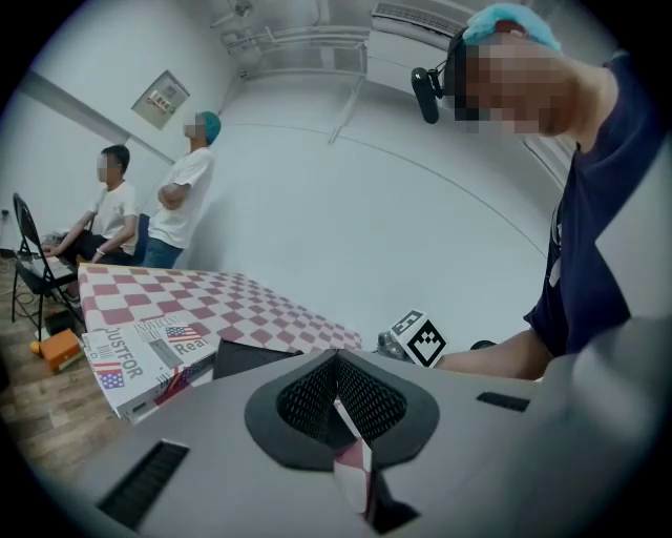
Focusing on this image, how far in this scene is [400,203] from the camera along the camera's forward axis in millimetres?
1041

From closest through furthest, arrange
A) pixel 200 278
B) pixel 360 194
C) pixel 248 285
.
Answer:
pixel 200 278 → pixel 248 285 → pixel 360 194

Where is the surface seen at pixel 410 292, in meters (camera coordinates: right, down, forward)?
(0.506, 0.158, 1.011)

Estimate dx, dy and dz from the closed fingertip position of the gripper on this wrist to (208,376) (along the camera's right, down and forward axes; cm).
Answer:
(-29.5, 19.0, 15.0)

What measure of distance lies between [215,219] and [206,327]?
1.217 metres

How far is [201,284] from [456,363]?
95.2cm

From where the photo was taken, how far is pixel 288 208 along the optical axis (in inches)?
44.12

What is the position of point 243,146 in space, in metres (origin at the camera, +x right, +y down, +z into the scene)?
(-0.920, -1.227, 1.211)

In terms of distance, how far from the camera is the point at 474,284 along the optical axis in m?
0.963

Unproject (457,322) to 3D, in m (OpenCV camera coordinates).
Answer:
(0.894, 0.387, 0.964)

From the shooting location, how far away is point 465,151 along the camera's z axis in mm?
1001

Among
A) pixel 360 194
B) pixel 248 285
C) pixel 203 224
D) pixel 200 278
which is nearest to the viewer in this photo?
pixel 200 278

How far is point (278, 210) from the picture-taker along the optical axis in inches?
44.39

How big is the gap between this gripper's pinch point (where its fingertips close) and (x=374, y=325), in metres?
1.007

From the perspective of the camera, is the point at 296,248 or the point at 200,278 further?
the point at 296,248

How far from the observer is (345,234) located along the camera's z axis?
3.507ft

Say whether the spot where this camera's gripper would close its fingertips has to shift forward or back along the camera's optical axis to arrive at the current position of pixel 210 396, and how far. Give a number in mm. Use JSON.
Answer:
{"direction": "back", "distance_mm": 63}

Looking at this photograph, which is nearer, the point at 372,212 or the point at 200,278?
the point at 200,278

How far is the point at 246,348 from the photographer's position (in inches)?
12.74

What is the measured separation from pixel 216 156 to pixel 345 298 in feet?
6.414

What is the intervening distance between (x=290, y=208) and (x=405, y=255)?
0.899 m

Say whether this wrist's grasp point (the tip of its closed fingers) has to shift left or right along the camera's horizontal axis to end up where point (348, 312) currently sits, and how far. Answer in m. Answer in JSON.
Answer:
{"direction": "right", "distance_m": 0.077}

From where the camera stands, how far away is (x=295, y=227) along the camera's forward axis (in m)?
1.108

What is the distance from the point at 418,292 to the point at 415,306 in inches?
3.79

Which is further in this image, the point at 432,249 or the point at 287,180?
the point at 287,180

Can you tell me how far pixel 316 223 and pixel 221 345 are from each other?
3.138ft

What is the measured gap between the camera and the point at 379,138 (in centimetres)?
108.0
